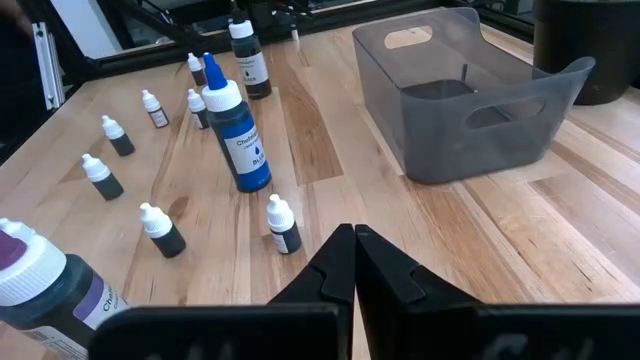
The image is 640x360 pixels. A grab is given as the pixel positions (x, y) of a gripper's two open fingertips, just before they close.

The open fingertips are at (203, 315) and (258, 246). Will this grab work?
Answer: No

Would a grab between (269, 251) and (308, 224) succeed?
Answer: Yes

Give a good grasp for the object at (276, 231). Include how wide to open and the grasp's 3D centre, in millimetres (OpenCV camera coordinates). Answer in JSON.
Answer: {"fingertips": [[258, 242], [310, 224]], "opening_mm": 39, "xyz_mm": [-29, 37, 232]}

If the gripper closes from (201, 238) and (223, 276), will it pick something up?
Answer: No

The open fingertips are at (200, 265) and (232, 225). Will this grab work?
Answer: No

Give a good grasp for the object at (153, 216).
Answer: [[134, 263], [194, 212]]

